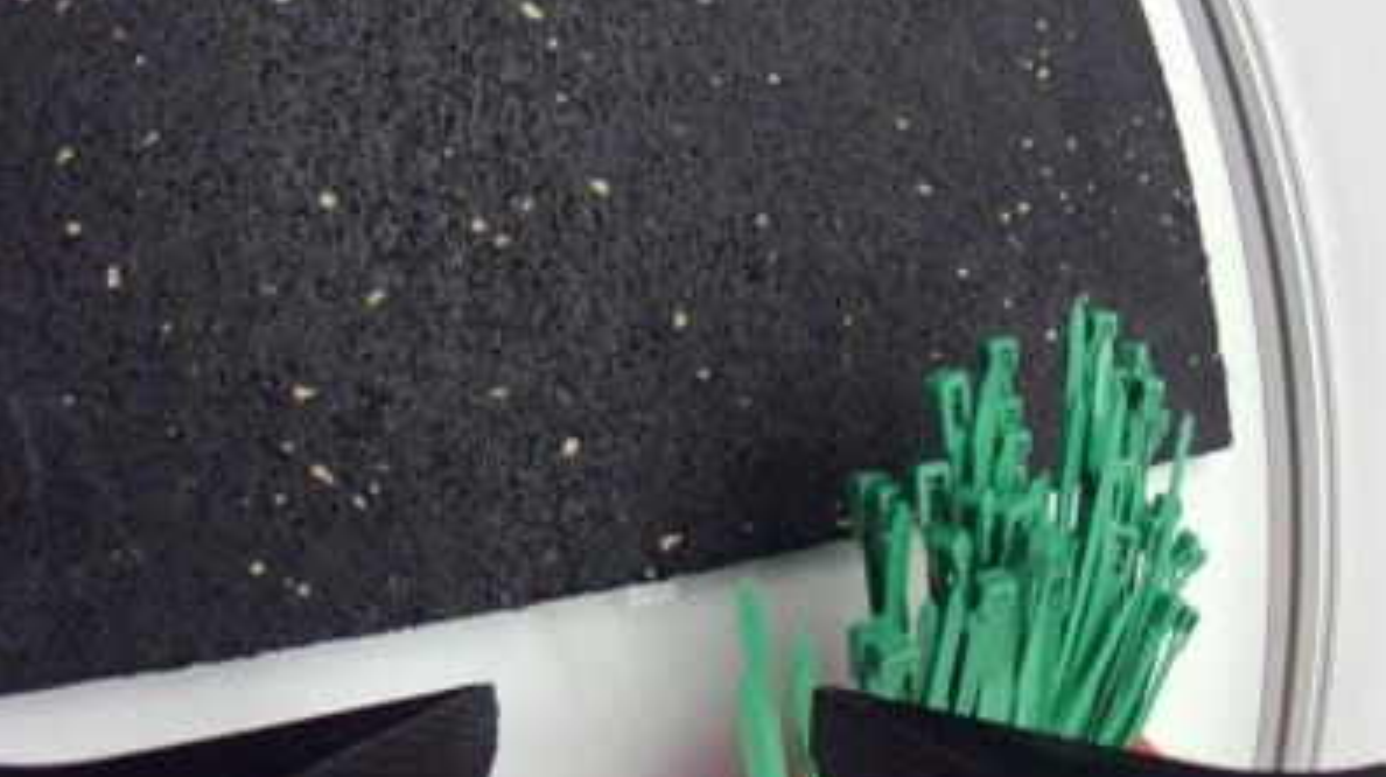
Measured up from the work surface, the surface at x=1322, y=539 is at 3.6 cm.
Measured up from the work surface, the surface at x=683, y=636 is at 0.0 cm.
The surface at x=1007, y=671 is 9.3 cm above the work surface.
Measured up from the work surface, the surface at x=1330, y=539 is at 3.8 cm.
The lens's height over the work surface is 21.3 cm.
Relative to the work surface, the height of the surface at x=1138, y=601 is 9.3 cm.
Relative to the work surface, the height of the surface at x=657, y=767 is 0.0 cm.
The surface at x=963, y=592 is 9.8 cm above the work surface.
